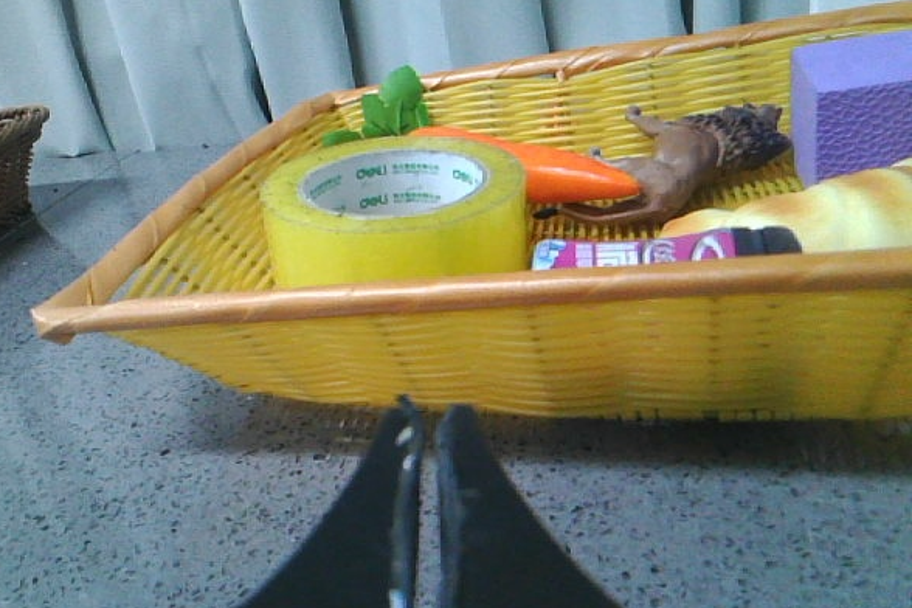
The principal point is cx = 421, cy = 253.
What are the coordinates, in m, of the orange carrot in a camera-centered frame with axes x right, y down, z forward?
Answer: (0.066, -0.037, 0.358)
camera frame is x right, y down, z forward. where is the brown toy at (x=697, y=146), in m?
Answer: (0.133, -0.052, 0.368)
Estimate the tape's position minus the fingertip point, component-wise along the camera axes x right, y down, z forward, in m.
Answer: (-0.010, -0.043, 0.159)
